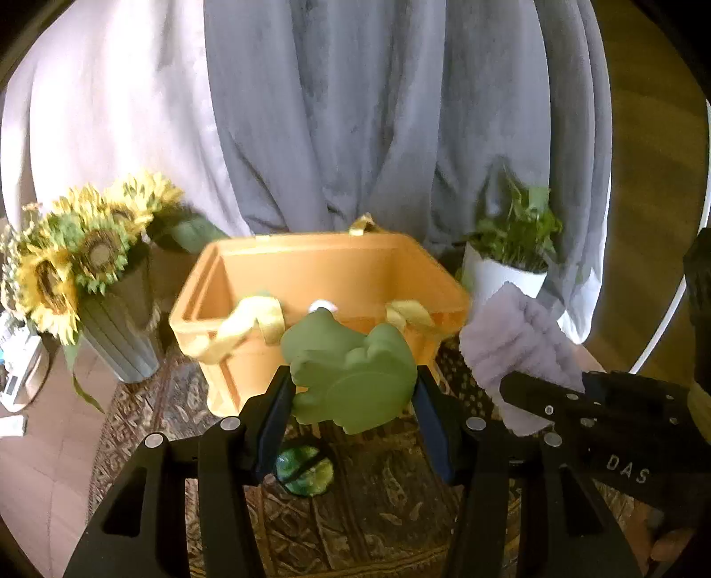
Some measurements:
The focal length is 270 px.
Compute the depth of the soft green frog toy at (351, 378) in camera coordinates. Around 9.6 cm.
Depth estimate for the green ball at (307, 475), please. 19.5 cm.
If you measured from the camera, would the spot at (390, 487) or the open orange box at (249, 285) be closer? The nearer one is the spot at (390, 487).
